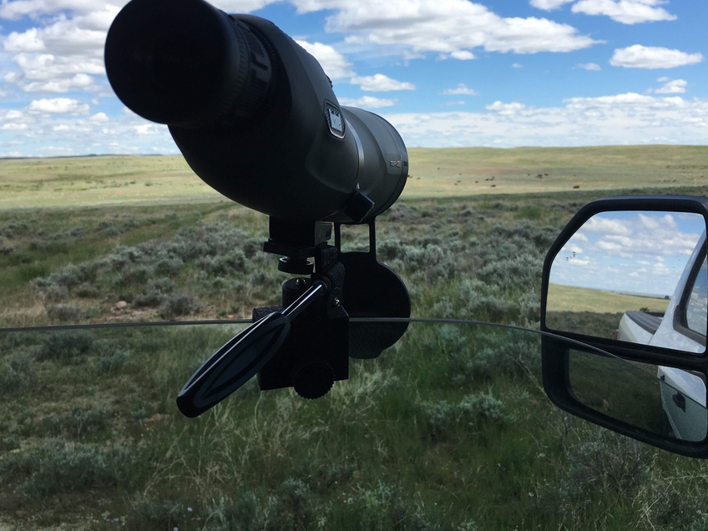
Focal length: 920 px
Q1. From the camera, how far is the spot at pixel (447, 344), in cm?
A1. Somewhere near 44.9 cm.

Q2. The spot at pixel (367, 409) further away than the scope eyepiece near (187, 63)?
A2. yep

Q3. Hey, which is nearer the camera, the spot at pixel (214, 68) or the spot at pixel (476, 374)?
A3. The nearer one is the spot at pixel (214, 68).

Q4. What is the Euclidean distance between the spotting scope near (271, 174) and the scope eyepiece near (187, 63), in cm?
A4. Roughly 6.9 cm.

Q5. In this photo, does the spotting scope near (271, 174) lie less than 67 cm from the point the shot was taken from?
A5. yep

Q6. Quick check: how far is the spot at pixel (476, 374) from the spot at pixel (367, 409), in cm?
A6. Around 5.4 cm.

